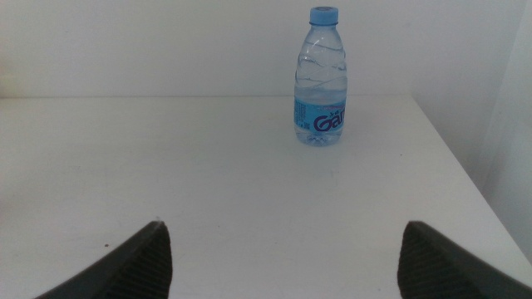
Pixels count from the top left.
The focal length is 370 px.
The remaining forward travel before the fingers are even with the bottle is 34 centimetres.
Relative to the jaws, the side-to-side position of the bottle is 6 centimetres to the right.
